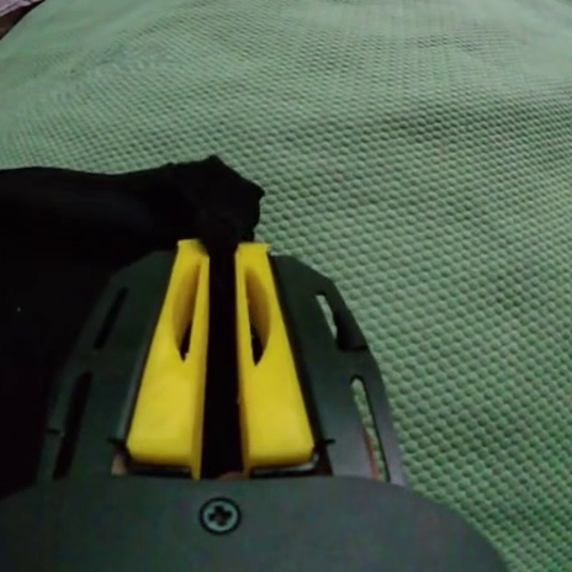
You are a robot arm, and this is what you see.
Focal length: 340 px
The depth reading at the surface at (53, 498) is 4 centimeters.
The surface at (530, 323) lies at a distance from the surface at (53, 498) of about 25 centimeters.
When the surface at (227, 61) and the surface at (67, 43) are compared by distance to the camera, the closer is the surface at (227, 61).
